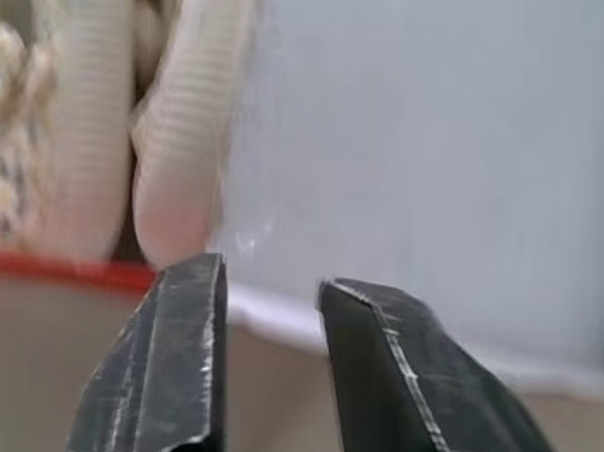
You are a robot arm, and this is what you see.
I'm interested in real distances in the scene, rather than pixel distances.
| pixel (443,447)–pixel (229,9) distance | 162 millimeters |
| sensor-to-pixel (188,397) distance | 62 millimeters |
| pixel (18,195) z-depth | 210 millimeters |
| viewer distance to pixel (93,423) | 60 millimeters |
| pixel (229,9) camera distance | 198 millimeters |
| pixel (110,198) observed depth | 215 millimeters |
